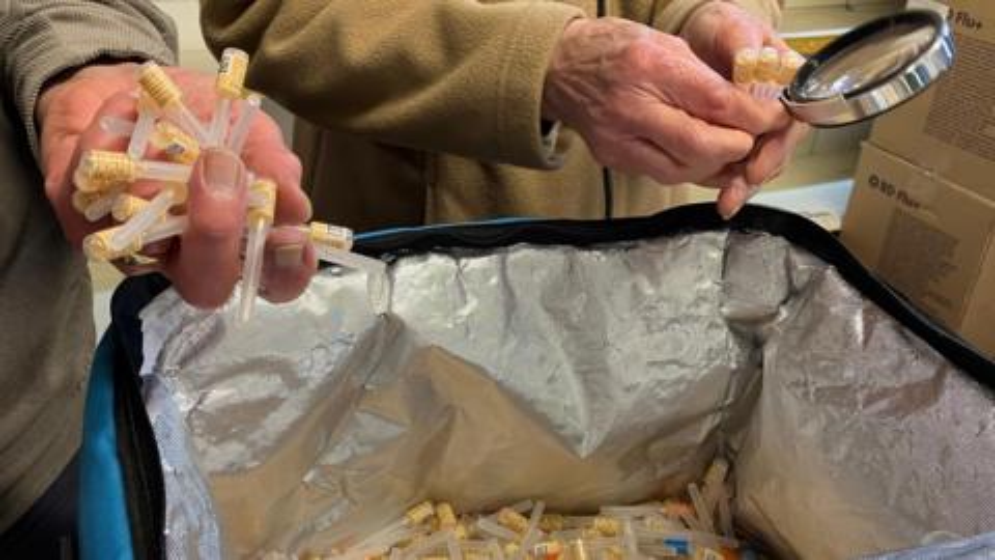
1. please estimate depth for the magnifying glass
679 millimetres
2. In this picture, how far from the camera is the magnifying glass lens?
694 millimetres
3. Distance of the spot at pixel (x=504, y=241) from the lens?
787 millimetres
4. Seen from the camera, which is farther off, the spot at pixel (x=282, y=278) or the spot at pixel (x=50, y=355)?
the spot at pixel (x=50, y=355)
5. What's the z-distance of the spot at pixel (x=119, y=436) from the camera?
603 millimetres
